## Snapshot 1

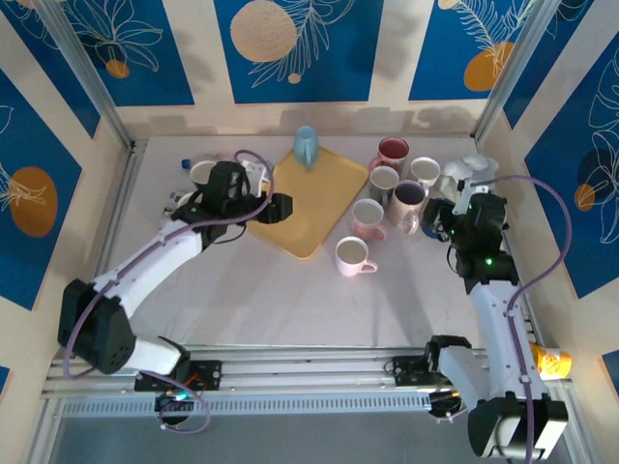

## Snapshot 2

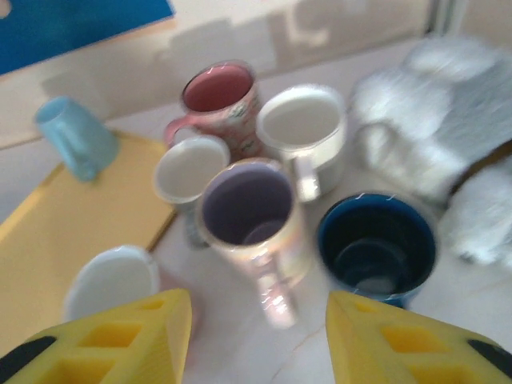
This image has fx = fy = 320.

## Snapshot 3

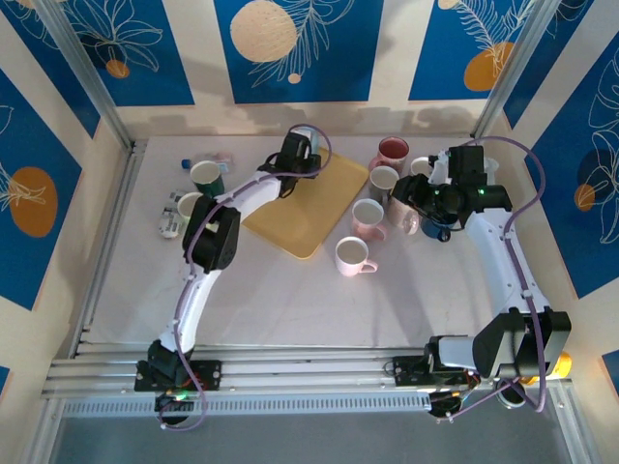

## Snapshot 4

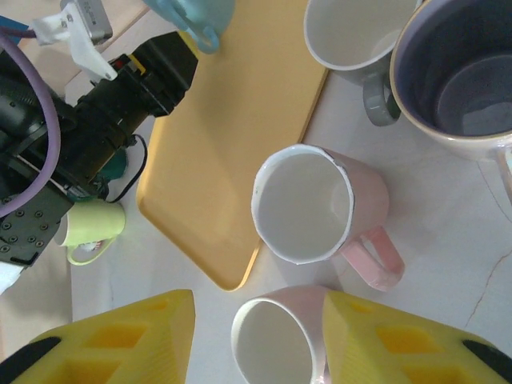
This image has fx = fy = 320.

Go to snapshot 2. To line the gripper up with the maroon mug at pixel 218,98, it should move five centimetres left and zero centimetres up.
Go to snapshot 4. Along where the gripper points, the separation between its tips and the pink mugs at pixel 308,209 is eighteen centimetres.
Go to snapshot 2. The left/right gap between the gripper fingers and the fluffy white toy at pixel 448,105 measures sixteen centimetres right.
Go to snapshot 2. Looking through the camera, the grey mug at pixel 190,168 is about thirty-three centimetres away.
